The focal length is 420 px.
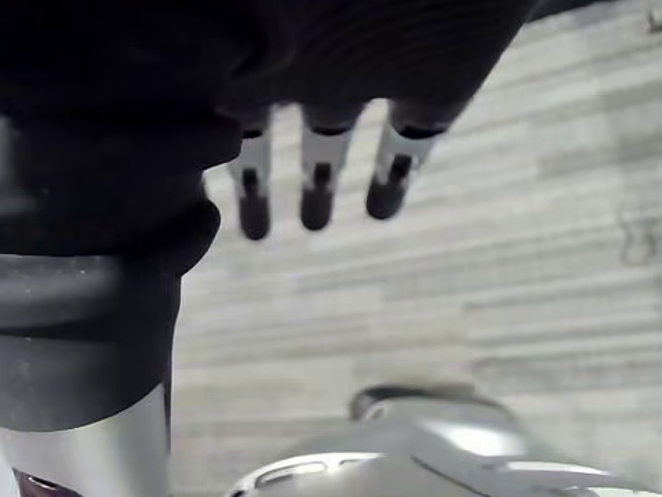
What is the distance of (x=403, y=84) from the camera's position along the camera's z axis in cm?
9.6

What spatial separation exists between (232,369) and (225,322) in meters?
0.078

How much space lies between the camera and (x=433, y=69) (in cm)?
9.1

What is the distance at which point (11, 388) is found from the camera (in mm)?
56

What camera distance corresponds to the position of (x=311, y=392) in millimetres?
609

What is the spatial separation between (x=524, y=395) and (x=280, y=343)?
1.099 ft

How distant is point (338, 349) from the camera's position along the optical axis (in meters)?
0.615

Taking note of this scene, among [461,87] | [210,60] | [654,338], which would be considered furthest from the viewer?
[654,338]

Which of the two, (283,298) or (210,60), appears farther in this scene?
(283,298)

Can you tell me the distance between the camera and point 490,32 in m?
0.082

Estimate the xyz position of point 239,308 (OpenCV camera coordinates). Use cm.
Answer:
(-15.5, 10.1, 67.8)

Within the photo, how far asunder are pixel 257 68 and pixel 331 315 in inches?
23.01

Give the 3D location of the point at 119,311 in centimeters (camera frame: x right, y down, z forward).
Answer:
(-3.1, 0.9, 5.7)

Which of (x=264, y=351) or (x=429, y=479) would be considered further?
(x=264, y=351)

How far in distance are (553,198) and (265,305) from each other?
0.434 m

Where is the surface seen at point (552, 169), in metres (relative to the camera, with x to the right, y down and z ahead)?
(0.291, -0.104, 0.601)

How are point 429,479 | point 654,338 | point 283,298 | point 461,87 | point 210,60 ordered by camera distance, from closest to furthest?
1. point 210,60
2. point 461,87
3. point 429,479
4. point 654,338
5. point 283,298

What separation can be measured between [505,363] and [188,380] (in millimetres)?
481

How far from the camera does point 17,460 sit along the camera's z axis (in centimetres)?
6.5

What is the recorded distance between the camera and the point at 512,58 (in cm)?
65.7

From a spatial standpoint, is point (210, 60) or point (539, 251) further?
point (539, 251)

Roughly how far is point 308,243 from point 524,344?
0.330 meters

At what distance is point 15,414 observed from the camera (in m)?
0.058
